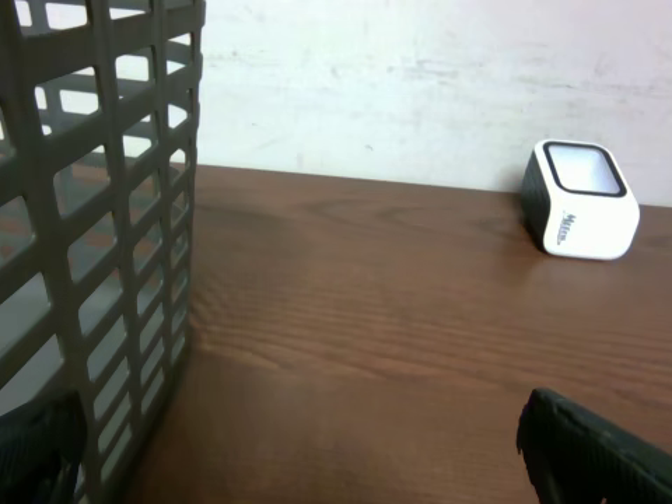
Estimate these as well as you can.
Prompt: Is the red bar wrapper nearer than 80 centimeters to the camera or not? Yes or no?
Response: This image doesn't seem to have a red bar wrapper in it.

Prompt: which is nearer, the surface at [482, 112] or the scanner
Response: the scanner

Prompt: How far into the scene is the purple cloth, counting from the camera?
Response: I don't see the purple cloth anywhere in the frame.

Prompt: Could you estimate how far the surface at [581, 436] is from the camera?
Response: 7.9 centimeters

